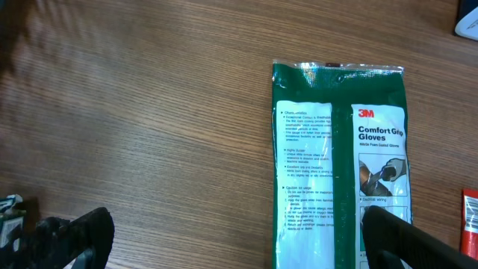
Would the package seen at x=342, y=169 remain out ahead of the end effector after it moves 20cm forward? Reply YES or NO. NO.
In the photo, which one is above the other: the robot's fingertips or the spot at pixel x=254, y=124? The spot at pixel x=254, y=124.
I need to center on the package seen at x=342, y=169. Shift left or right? right
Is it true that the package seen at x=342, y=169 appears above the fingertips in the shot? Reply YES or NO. YES.
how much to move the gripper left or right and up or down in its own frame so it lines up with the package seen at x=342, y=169 Right 9.4cm; down 5.3cm.
